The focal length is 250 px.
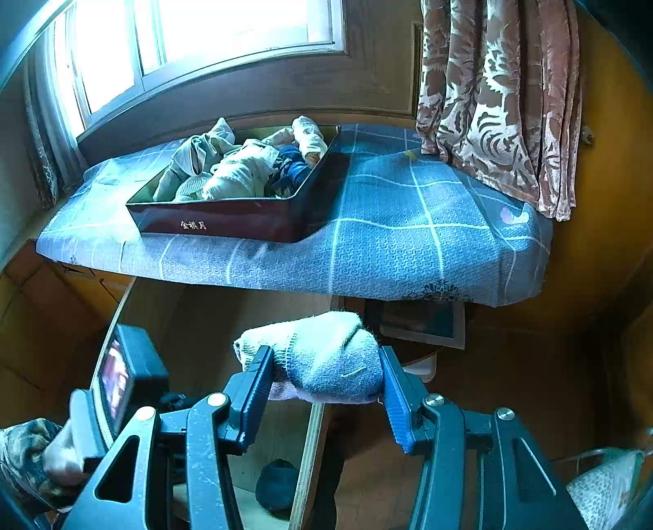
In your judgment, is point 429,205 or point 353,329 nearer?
point 353,329

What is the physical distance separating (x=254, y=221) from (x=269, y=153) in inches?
4.50

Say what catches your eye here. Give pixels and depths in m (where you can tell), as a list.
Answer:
- dark red box [228, 222]: 0.263 m
- patterned curtain [498, 93]
- blue checked cushion [407, 228]: 0.277 m

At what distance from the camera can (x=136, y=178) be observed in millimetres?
458

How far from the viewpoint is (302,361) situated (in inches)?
4.25

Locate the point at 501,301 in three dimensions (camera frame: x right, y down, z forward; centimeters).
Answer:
(21.4, 2.6, 24.5)

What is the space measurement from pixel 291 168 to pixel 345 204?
8.2 centimetres

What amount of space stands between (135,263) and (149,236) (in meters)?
0.048

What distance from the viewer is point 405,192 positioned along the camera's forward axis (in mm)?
328

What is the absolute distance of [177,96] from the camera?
497 mm

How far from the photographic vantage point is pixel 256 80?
0.463 m

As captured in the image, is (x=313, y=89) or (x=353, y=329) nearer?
(x=353, y=329)

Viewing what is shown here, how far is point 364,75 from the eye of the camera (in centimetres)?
42.1

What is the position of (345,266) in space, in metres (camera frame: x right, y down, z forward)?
(0.024, -0.013, 0.249)

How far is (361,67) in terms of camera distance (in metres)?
0.408

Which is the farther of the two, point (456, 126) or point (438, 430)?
point (456, 126)

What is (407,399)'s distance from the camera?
0.076 m

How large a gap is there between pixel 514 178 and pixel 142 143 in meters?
1.046
